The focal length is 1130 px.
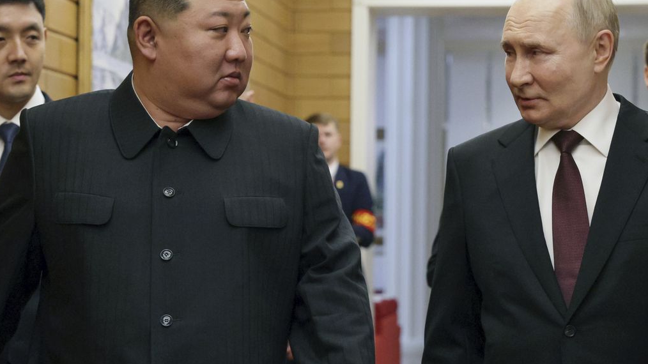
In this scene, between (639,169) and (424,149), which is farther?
(424,149)

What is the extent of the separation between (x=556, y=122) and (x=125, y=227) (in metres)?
0.80

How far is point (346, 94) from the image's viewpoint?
7.12 m

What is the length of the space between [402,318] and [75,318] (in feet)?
29.0

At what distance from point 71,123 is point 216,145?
0.88ft

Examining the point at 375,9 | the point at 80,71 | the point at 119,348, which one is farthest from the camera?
the point at 375,9

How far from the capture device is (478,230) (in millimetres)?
2091

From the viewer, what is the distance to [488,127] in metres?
11.7

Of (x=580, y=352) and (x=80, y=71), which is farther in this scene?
(x=80, y=71)

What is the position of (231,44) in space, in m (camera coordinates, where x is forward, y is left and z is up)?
(2.03, 0.17, 0.25)

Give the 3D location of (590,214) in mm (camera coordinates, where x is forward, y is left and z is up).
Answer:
(2014, -479, -59)

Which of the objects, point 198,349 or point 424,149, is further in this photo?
point 424,149

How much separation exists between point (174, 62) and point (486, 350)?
2.53ft

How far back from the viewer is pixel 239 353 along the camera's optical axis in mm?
1975

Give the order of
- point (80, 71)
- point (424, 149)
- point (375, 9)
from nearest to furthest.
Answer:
1. point (80, 71)
2. point (375, 9)
3. point (424, 149)

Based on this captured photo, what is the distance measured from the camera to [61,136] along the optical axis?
2.06 m

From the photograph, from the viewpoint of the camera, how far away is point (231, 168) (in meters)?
2.05

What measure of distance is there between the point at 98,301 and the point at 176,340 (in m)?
0.15

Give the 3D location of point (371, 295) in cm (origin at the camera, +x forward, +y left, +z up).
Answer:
(716, -30, -72)

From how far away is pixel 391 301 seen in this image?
7.39m

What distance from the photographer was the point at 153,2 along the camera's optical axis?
6.79 ft

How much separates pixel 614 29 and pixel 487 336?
623mm

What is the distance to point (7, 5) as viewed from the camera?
9.29 feet
